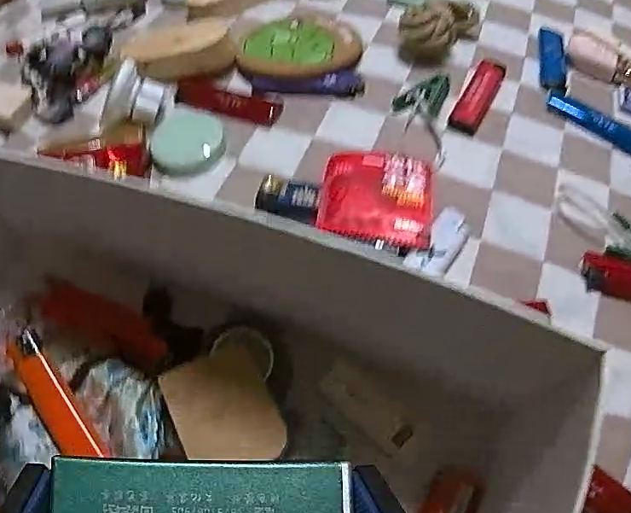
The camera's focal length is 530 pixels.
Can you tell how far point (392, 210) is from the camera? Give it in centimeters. approximately 29.4 centimeters
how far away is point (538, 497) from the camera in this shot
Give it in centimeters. approximately 14.3 centimeters
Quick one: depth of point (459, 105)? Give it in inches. approximately 13.6 inches
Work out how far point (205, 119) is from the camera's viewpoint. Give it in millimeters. approximately 349 millimeters
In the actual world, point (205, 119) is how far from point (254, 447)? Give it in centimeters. approximately 23.1 centimeters
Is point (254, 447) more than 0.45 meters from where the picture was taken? no
